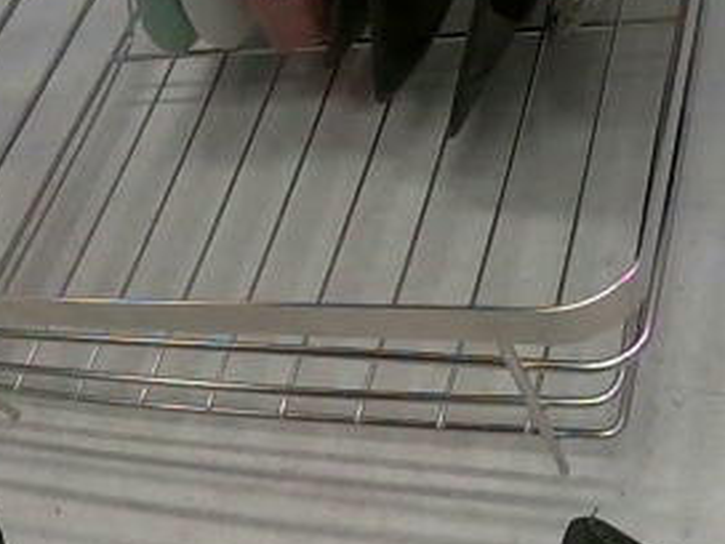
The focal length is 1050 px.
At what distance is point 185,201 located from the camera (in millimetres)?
490

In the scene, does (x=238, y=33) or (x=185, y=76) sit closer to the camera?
(x=238, y=33)

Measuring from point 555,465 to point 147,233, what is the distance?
0.744 feet

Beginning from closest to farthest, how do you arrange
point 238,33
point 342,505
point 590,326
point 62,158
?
point 590,326, point 342,505, point 238,33, point 62,158

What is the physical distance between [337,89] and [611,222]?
161mm

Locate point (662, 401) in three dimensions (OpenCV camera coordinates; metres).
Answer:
(0.101, 0.044, 0.353)

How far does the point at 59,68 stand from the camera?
0.60 metres

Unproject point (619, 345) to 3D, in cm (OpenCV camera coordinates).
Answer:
(9.0, 2.6, 36.9)

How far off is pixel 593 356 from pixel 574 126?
0.12 m

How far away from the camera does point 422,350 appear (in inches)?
15.52

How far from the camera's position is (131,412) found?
0.42 m

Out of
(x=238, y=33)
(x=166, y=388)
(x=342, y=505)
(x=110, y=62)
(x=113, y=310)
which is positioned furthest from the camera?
(x=110, y=62)

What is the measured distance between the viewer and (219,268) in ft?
1.49

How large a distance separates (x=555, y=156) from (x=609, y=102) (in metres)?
0.03

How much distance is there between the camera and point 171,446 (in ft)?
1.32

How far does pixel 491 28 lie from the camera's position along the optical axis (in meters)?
0.37

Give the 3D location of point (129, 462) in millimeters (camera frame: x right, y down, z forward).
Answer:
(-92, 75, 404)

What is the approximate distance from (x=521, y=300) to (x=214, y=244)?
0.14 meters

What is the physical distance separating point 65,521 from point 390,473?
0.432ft

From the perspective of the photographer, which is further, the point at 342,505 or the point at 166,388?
the point at 166,388

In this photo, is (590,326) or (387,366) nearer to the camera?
(590,326)

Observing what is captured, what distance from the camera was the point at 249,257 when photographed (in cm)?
45.3

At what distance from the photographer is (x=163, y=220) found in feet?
1.60
